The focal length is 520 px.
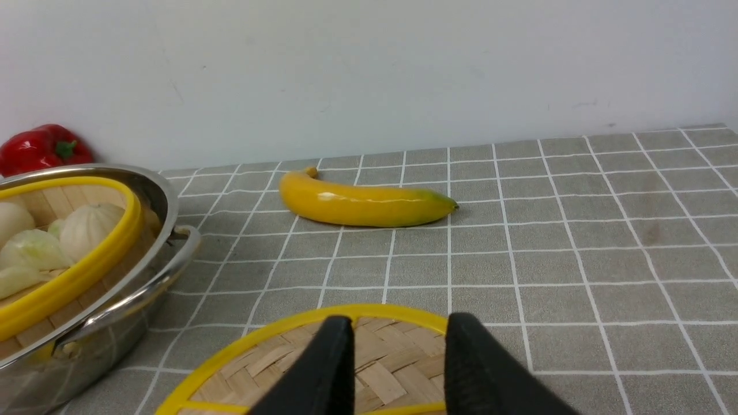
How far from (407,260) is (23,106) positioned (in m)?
0.48

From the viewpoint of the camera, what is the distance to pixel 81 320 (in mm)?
279

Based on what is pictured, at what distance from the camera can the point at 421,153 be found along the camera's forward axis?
21.87 inches

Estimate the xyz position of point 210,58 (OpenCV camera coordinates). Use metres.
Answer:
(-0.173, -0.161, 0.534)

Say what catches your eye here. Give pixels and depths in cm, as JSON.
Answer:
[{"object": "lid", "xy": [271, 359], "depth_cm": 29.9}]

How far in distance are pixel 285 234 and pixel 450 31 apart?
9.72 inches

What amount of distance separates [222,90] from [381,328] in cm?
35.5

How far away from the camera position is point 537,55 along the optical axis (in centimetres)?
50.5

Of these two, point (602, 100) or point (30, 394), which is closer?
point (30, 394)

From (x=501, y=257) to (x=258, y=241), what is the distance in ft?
0.68

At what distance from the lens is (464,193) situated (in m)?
0.47

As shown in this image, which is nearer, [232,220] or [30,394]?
[30,394]

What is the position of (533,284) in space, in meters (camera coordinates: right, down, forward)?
(0.106, 0.047, 0.361)

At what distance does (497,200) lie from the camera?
455 millimetres

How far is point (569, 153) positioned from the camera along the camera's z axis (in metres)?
0.51

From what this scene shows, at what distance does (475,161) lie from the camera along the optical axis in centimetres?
52.1

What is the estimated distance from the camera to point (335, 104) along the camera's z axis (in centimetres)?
55.1

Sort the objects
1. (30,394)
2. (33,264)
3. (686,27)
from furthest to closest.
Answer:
(686,27) → (33,264) → (30,394)
